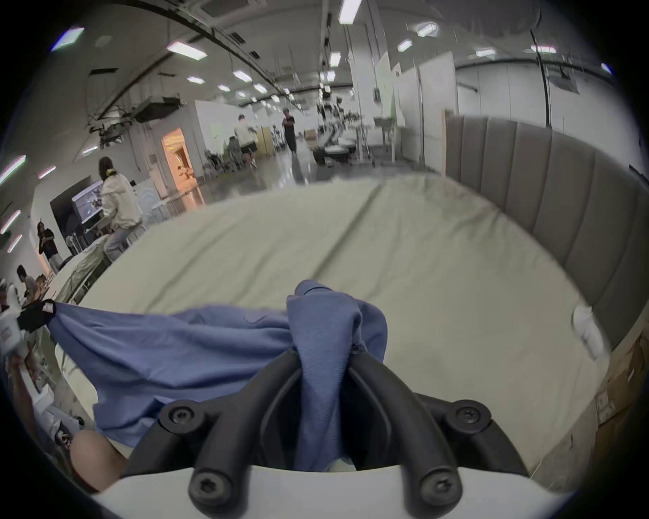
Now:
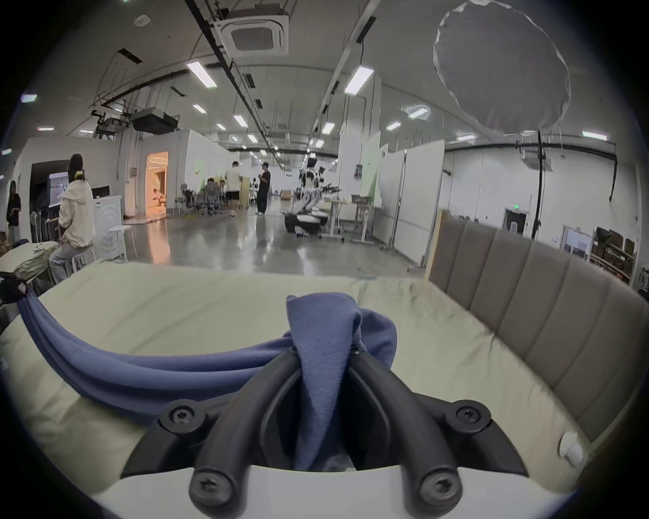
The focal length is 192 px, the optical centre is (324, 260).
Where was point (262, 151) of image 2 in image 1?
[274, 98]
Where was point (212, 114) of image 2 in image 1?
[211, 80]
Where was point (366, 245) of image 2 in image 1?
[398, 166]
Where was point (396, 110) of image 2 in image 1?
[402, 31]
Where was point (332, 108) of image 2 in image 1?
[333, 39]
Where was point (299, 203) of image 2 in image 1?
[324, 137]
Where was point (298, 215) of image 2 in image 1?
[325, 147]
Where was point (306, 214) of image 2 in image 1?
[333, 145]
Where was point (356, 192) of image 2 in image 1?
[378, 115]
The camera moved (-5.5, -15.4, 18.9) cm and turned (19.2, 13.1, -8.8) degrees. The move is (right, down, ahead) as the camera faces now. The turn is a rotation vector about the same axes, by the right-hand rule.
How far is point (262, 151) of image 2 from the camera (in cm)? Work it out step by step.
Same point in image 1: (274, 98)
Lens distortion: too large to triangulate
Estimated depth ≈ 678.5 cm
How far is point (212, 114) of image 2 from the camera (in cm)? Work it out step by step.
Same point in image 1: (211, 80)
Lens distortion: too large to triangulate
Estimated depth ≈ 565.6 cm
